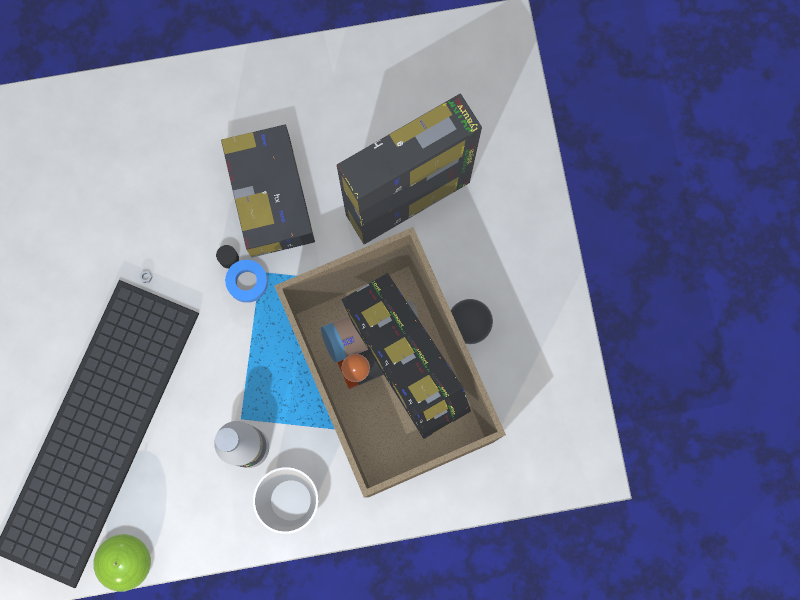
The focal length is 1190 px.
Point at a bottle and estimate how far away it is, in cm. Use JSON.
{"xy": [241, 444], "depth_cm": 156.2}
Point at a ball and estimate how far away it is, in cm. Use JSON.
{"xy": [355, 367], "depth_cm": 166.4}
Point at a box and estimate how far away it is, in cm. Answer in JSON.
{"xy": [410, 168], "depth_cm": 153.9}
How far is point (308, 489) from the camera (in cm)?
173.0
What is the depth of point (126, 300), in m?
1.77
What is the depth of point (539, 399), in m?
1.77
